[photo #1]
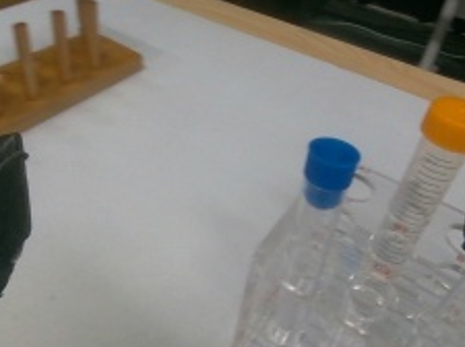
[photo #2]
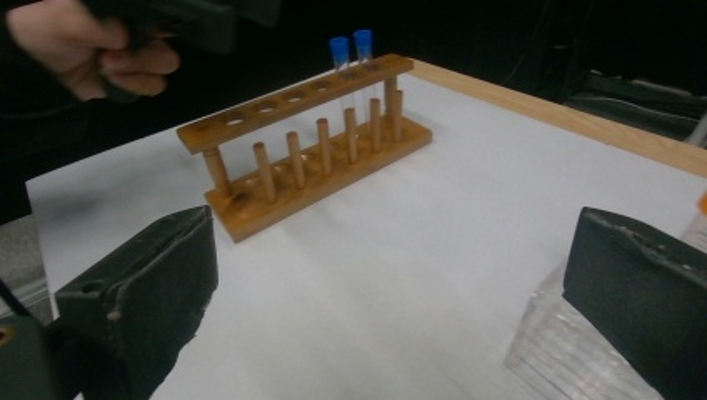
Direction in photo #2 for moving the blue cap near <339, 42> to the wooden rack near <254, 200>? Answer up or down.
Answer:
down
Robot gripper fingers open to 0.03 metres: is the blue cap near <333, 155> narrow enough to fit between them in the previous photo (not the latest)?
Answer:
yep
